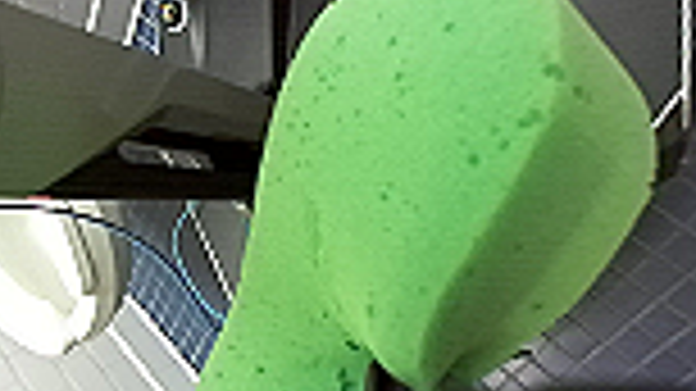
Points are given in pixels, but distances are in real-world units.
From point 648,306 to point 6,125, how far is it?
0.73 metres

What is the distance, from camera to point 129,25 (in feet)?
3.31

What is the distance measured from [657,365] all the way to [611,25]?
501mm

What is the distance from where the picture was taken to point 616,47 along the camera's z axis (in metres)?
0.36

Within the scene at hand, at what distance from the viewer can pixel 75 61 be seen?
0.531ft

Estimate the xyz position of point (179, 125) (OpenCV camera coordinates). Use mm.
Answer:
(-105, -44, 244)

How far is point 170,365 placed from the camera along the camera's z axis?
44.86 inches

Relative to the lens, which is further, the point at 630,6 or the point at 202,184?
the point at 630,6

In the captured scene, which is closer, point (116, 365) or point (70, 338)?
point (70, 338)

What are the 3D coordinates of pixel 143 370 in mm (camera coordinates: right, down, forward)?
(-586, 501, 1102)

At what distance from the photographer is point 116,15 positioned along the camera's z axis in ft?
3.35

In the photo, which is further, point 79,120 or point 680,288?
point 680,288

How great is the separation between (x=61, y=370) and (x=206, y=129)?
113.6cm

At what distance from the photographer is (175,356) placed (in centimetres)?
116.7

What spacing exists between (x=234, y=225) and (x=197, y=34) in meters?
0.29

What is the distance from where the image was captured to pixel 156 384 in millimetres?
1088

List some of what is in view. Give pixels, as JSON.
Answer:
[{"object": "bright green sponge", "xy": [448, 188]}]

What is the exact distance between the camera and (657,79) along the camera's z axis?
0.35 m
